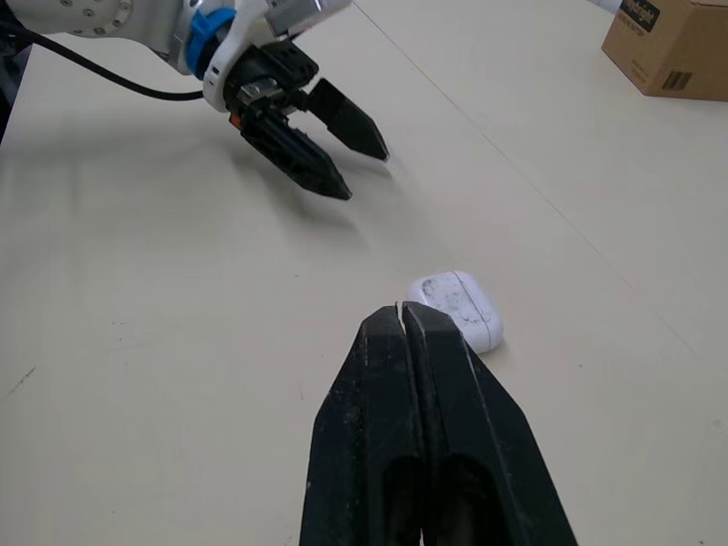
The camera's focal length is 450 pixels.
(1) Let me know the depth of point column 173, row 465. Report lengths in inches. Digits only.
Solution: 7.8
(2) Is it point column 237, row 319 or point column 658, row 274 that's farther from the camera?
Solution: point column 658, row 274
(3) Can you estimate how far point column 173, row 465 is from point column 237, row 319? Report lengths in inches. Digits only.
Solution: 3.2
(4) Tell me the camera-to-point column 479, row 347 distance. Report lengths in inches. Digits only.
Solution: 9.3
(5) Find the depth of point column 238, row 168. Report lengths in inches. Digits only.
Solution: 13.5
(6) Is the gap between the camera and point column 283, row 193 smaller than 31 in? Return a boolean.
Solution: true
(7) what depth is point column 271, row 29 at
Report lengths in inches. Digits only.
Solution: 10.3
